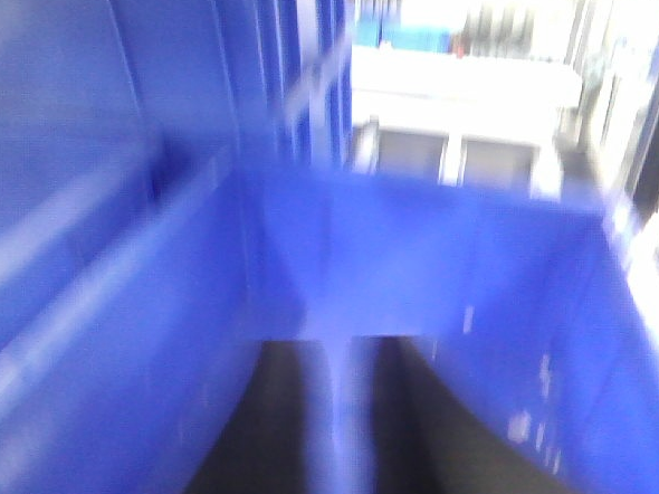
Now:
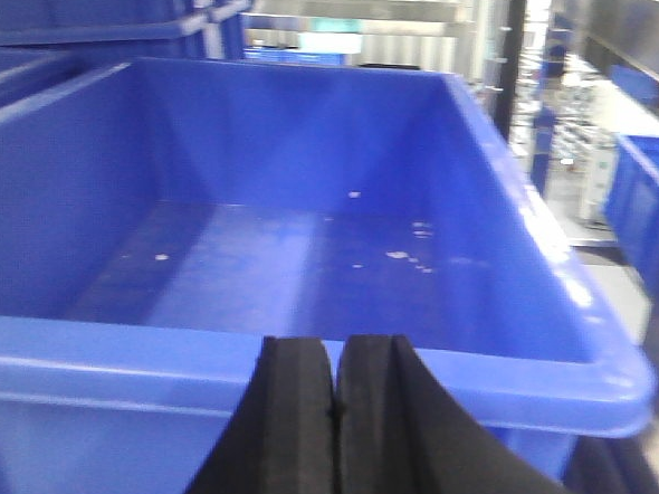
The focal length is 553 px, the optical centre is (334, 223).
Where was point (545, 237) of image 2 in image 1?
out of view
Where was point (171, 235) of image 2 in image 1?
hidden
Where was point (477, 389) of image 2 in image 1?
out of view
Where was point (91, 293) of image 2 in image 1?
[167, 456]
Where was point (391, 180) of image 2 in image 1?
[515, 313]
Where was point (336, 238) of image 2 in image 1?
hidden
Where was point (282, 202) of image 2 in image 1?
[381, 319]
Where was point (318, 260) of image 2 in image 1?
hidden
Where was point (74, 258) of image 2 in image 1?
[151, 425]
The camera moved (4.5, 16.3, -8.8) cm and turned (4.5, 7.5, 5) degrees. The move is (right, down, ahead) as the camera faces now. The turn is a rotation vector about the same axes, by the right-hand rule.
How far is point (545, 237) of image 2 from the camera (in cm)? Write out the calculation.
Same point in image 1: out of view, so can't triangulate
Depth by eye ~ 25.6 cm
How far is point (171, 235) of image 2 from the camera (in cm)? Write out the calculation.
Same point in image 1: hidden, so can't triangulate
Depth by eye ~ 58.1 cm
